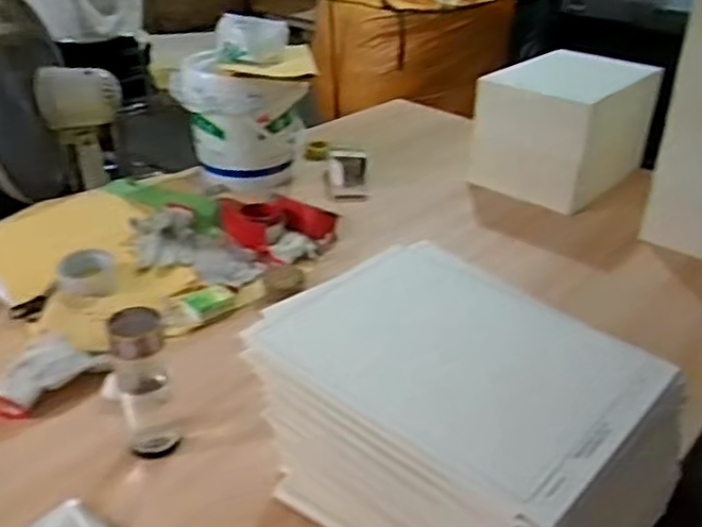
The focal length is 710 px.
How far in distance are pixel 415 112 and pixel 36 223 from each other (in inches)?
34.08

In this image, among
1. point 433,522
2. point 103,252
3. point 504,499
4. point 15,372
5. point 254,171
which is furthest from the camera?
point 254,171

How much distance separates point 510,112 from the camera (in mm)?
1346

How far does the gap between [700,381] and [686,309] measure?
138 millimetres

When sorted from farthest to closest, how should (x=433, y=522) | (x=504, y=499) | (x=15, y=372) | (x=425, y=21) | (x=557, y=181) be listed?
(x=425, y=21) > (x=557, y=181) > (x=15, y=372) > (x=433, y=522) > (x=504, y=499)

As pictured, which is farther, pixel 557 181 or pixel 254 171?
pixel 254 171

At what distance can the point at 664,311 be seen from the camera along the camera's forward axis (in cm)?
117.9

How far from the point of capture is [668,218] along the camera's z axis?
4.065 feet

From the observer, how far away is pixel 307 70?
55.86 inches

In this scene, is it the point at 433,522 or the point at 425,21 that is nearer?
the point at 433,522

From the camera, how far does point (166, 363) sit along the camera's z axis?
878 millimetres

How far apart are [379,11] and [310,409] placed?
1.684 metres

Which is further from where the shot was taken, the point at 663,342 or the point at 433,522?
the point at 663,342

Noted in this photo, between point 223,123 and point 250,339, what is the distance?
72.4cm

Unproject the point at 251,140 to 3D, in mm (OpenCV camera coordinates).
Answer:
(-195, -240, 1403)

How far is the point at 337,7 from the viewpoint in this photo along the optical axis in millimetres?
2265

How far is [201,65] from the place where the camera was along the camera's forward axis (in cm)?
145.2

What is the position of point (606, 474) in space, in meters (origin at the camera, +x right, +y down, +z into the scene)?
(0.238, 0.196, 0.656)

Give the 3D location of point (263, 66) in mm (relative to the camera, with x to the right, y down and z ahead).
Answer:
(-174, -394, 1435)

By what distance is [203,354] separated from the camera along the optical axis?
87.8 cm

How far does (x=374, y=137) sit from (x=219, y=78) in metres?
0.481

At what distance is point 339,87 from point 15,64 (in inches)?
44.05

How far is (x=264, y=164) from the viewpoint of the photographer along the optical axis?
4.860 feet
